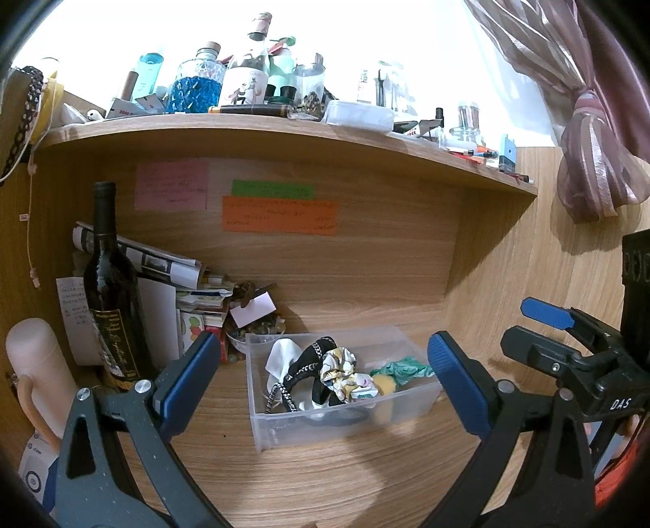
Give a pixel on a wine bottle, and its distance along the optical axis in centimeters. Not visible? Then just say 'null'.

(110, 293), 18.8 centimeters

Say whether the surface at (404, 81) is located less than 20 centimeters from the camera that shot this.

No

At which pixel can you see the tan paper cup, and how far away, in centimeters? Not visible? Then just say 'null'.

null

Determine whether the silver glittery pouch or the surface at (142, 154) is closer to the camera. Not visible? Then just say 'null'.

null

